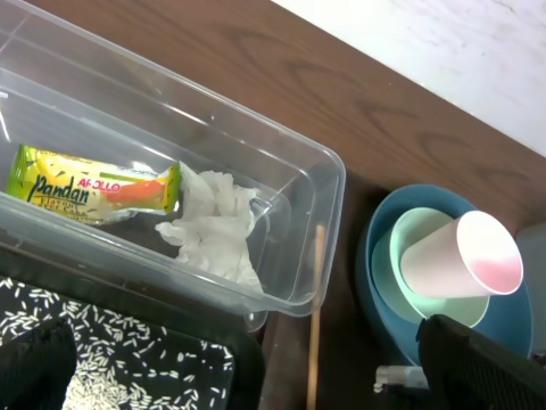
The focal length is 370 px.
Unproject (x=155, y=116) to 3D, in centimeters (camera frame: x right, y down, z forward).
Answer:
(-10.0, -7.5, 30.6)

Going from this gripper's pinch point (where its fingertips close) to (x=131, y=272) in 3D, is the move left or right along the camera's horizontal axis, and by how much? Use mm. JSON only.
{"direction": "left", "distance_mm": 97}

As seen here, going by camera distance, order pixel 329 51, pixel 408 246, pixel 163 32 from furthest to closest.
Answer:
pixel 329 51 → pixel 163 32 → pixel 408 246

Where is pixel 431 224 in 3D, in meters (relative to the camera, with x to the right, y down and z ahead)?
(0.160, 0.020, 0.386)

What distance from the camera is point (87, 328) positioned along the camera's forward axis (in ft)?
0.86

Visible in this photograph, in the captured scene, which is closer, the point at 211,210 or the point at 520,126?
the point at 211,210

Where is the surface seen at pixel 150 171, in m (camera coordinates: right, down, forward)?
(-0.110, -0.030, 0.323)

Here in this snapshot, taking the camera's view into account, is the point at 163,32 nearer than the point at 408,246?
No

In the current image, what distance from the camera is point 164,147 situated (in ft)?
1.11

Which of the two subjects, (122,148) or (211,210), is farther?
(122,148)

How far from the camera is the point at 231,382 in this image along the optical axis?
0.29 meters

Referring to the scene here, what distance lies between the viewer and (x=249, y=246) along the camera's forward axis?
34.1 cm

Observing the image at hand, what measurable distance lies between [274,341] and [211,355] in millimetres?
58

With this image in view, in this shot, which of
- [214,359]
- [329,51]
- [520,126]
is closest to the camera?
[214,359]

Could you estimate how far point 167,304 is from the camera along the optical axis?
0.29m

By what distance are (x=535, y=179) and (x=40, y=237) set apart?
665mm

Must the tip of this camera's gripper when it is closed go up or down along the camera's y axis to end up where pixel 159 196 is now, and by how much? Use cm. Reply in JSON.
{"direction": "up", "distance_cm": 4.1}

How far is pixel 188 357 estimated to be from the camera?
0.28 meters

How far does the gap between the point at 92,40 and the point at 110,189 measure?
0.11m

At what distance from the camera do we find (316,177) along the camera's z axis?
0.30 meters

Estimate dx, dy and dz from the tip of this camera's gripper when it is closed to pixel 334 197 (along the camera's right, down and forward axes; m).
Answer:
(0.053, -0.039, 0.184)

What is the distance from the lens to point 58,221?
193 millimetres

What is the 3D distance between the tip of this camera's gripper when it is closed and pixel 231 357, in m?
0.23

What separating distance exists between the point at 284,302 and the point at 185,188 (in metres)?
0.14

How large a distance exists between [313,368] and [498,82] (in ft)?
1.55

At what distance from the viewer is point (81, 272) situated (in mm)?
273

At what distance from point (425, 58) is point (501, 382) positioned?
548 mm
